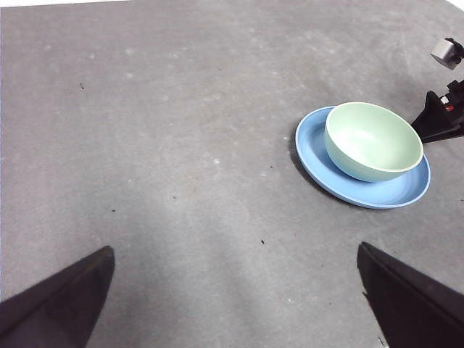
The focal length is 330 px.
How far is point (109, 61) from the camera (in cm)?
56.8
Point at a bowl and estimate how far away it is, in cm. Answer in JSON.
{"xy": [373, 141], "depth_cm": 51.9}
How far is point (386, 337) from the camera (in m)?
0.103
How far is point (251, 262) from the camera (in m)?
0.375
